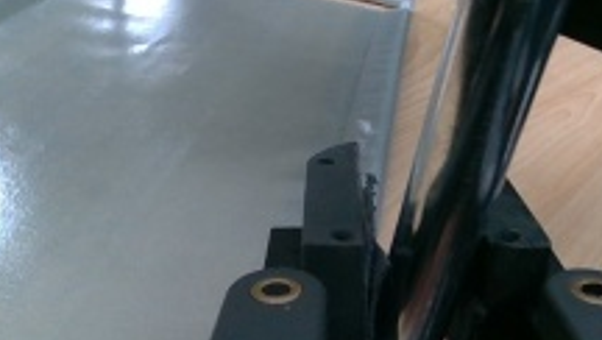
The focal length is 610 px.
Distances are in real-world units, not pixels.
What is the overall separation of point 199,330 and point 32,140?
13.6cm

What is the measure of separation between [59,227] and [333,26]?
0.281 meters

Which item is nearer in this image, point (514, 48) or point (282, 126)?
point (514, 48)

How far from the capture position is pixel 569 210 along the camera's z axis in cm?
30.7

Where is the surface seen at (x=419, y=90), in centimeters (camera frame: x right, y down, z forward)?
(7.8, -5.2, 39.6)

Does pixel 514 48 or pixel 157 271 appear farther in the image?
pixel 157 271

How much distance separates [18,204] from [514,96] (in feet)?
0.771

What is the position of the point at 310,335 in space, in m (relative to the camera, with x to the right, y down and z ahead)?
(0.001, 0.018, 0.066)

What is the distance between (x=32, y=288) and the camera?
22.2 cm

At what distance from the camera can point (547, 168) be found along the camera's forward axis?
0.339 meters

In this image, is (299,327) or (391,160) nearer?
(299,327)

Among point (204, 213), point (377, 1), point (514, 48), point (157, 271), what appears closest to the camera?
point (514, 48)

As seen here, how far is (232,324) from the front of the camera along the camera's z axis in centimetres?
6.8

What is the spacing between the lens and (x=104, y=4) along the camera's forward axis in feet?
1.415

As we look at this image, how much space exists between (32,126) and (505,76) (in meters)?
0.278

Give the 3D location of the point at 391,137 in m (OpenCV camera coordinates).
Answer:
(0.052, -0.018, 0.343)

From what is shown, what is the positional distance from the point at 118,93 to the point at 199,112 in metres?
0.045

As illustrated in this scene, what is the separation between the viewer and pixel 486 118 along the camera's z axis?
2.75 inches

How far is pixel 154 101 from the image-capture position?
335mm

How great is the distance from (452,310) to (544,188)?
26.4cm

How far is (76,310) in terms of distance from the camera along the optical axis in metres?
0.216

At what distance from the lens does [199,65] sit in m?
0.377

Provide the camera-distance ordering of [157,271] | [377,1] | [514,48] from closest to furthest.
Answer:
[514,48] → [157,271] → [377,1]
